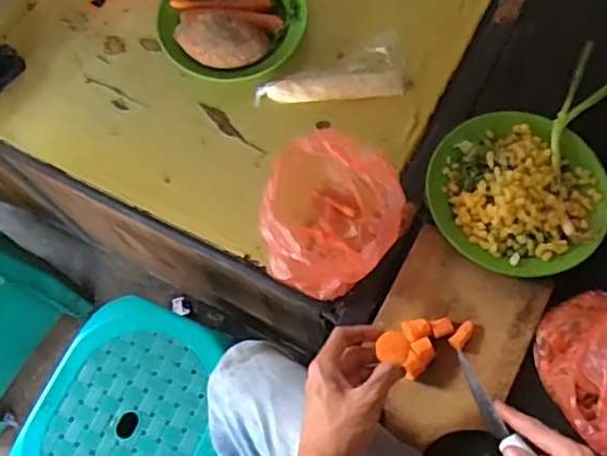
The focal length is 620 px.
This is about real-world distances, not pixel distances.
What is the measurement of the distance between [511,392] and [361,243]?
0.793ft

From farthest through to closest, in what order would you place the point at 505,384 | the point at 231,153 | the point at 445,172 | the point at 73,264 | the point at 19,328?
the point at 73,264
the point at 19,328
the point at 231,153
the point at 445,172
the point at 505,384

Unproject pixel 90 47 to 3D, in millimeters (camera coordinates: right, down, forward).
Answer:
(-314, -266, 914)

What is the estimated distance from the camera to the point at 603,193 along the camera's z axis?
0.73 metres

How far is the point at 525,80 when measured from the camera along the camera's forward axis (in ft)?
2.72

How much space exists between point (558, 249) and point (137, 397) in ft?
1.85

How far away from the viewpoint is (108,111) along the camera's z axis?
873 mm

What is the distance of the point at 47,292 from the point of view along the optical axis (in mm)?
1324

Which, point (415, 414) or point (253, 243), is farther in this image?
point (253, 243)

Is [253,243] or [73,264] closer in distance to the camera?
[253,243]

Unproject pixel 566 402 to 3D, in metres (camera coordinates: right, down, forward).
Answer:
(0.269, 0.178, 0.625)

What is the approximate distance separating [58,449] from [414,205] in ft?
1.81

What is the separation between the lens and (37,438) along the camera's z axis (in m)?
0.81

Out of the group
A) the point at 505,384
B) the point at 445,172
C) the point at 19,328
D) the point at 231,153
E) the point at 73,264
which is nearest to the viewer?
the point at 505,384

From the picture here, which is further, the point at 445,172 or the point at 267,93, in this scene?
the point at 267,93

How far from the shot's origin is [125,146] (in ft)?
2.79

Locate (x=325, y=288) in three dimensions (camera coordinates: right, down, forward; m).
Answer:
(0.026, 0.072, 0.726)

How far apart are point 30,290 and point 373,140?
2.697 ft

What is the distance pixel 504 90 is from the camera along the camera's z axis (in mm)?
822

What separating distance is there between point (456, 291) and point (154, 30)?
22.81 inches

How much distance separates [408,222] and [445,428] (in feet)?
0.80

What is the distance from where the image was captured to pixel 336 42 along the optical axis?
2.953 feet

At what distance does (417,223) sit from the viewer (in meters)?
0.76
